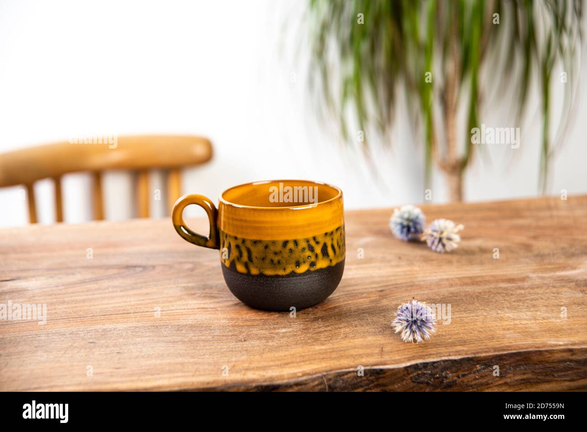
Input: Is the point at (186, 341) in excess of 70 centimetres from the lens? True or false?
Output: false
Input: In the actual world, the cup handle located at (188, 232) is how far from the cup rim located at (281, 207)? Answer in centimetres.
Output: ~7.5 centimetres
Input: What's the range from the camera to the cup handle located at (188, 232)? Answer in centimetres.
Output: ~56.6 centimetres
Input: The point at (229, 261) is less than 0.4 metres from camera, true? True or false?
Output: false
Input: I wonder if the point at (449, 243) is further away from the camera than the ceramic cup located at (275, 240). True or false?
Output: true
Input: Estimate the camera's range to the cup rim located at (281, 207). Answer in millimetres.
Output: ~533 millimetres
